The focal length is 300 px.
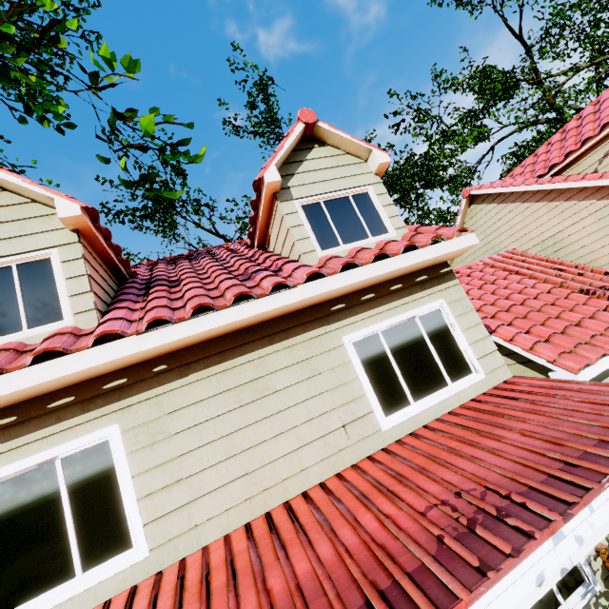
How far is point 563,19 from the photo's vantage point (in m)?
20.8

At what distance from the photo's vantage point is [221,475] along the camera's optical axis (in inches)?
140

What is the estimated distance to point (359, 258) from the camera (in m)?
4.69

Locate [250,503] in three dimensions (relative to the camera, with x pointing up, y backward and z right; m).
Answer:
(-2.32, -3.54, -0.63)

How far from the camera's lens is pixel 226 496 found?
3.51 m

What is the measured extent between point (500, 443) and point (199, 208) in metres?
16.5

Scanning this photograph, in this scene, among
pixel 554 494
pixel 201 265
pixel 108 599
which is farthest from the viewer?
pixel 201 265

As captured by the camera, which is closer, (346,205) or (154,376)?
(154,376)

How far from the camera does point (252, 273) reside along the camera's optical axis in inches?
186

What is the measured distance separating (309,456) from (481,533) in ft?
6.60

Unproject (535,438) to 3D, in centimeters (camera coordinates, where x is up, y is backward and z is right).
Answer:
(-142, -324, 246)

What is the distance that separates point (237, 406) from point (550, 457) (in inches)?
131

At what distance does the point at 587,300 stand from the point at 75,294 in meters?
10.9

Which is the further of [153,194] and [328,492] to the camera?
[328,492]

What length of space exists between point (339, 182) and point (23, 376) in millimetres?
5137

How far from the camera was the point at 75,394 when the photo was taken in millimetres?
3506

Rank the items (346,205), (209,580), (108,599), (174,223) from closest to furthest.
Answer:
(209,580) → (108,599) → (346,205) → (174,223)

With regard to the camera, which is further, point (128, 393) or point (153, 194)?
point (128, 393)

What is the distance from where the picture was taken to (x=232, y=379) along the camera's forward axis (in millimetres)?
3953

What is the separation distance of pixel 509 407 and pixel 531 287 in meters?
6.44

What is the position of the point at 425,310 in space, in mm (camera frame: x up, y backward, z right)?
(-102, -5004, 1994)

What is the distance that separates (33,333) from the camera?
11.9 feet

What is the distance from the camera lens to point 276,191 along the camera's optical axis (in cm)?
510
